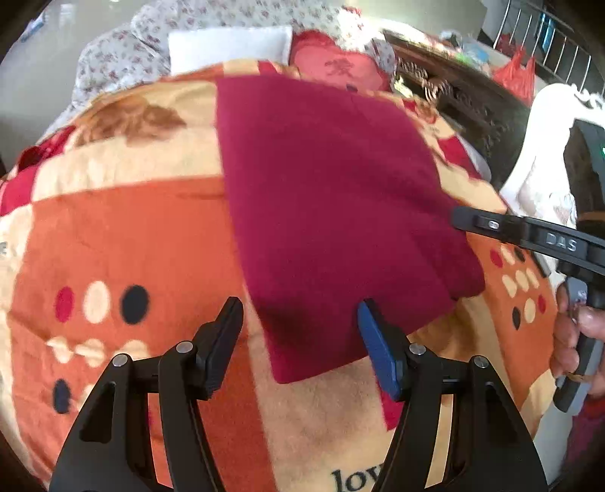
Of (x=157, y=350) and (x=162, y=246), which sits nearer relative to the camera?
(x=157, y=350)

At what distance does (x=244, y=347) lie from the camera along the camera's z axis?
14.6 centimetres

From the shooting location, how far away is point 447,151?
459 millimetres

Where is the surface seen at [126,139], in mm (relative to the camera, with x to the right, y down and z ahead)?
(-196, -123, 190)

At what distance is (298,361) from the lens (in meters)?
0.13

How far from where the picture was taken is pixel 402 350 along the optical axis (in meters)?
0.07

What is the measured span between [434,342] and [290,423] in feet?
0.45

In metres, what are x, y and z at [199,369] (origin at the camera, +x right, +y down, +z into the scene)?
(-0.034, 0.041, 0.066)

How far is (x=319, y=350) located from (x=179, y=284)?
11.0cm

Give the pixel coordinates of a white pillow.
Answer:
(227, 49)

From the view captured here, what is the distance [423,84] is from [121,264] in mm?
1356

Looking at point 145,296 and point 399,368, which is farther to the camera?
point 145,296

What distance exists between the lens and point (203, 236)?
17.7cm

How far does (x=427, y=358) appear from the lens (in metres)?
0.07

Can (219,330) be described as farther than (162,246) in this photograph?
No

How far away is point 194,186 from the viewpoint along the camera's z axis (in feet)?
0.62

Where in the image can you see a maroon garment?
(333,197)

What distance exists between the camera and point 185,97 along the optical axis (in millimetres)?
285

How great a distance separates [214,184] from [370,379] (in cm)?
20.3
